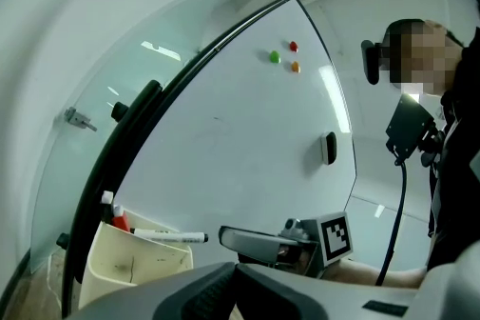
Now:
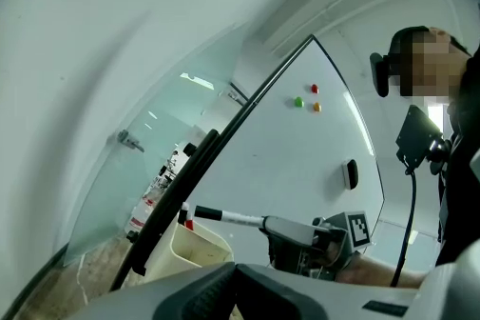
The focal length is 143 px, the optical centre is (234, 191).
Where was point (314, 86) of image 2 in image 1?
[293, 43]
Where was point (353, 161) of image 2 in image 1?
[332, 134]
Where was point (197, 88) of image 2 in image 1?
[160, 58]
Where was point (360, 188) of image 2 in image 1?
[337, 163]
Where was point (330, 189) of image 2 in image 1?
[307, 162]
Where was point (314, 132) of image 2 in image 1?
[291, 96]
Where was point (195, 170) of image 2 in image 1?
[127, 140]
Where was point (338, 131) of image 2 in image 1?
[318, 100]
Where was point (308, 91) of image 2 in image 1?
[286, 48]
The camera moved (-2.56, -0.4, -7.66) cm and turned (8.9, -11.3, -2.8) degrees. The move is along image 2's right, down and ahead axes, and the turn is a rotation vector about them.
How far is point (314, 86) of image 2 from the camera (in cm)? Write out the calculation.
Same point in image 1: (293, 43)
Lens distortion: too large to triangulate
Estimated depth ≈ 34.5 cm
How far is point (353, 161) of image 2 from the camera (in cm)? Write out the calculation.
Same point in image 1: (332, 134)
Lens distortion: too large to triangulate
Estimated depth ≈ 43.8 cm
